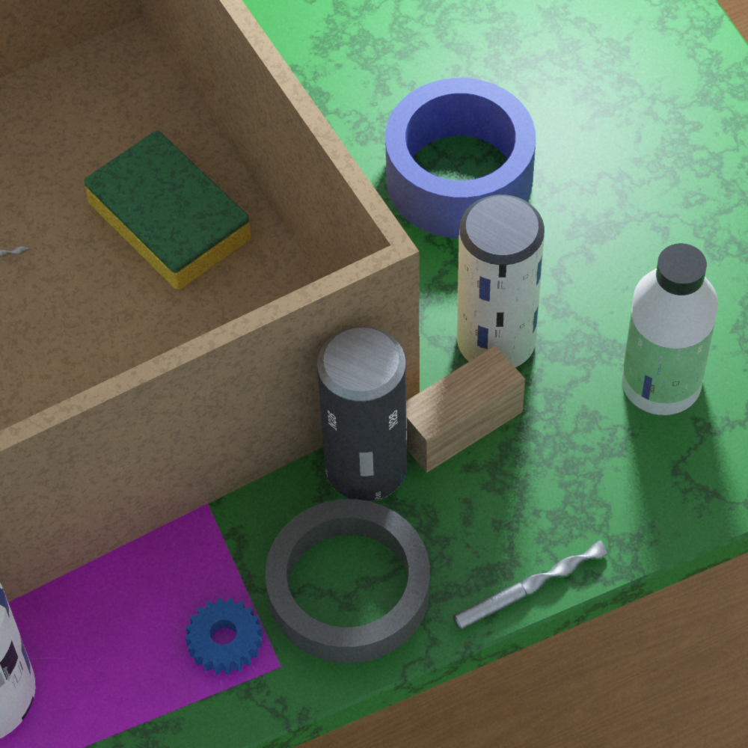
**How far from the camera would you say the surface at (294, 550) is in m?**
1.38

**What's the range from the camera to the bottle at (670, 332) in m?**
1.37

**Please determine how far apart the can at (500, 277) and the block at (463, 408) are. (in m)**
0.09

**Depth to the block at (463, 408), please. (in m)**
1.41

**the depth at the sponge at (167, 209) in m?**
1.51

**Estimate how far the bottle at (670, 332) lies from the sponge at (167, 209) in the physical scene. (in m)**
0.36

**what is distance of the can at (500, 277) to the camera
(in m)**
1.37

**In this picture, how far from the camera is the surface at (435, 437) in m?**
1.40

